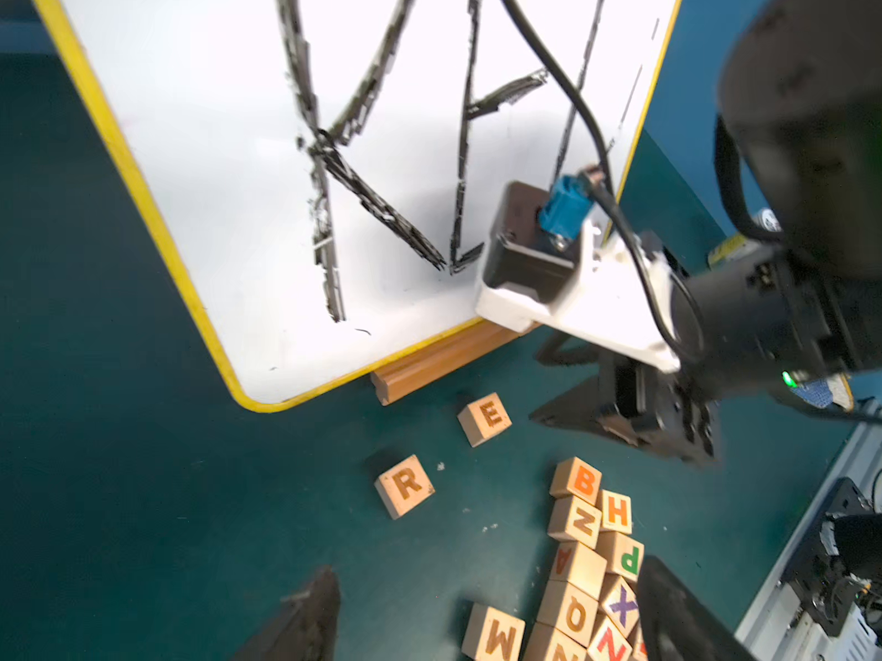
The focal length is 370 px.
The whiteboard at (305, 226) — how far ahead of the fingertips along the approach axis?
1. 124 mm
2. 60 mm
1
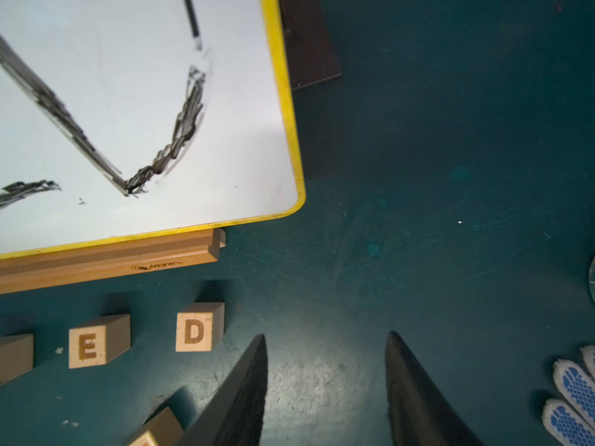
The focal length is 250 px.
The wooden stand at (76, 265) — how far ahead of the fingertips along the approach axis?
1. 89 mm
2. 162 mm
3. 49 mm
1
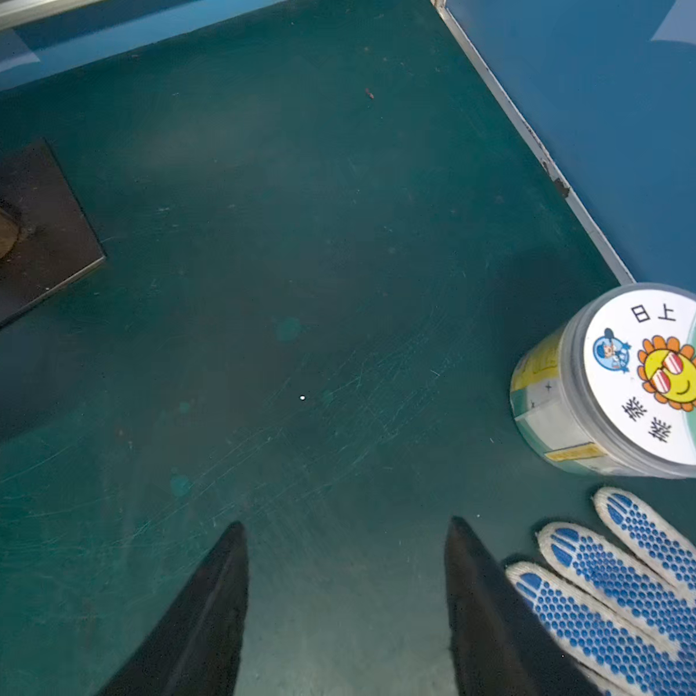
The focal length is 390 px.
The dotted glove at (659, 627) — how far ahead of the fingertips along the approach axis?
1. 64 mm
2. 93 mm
1
